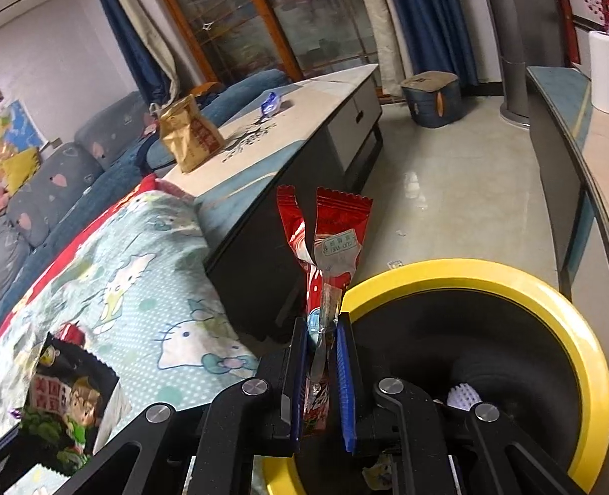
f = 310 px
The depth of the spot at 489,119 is 1335 millimetres.
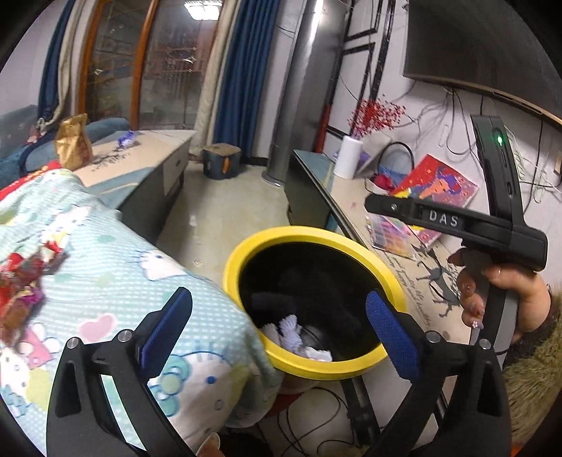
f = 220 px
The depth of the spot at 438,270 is 507 millimetres.
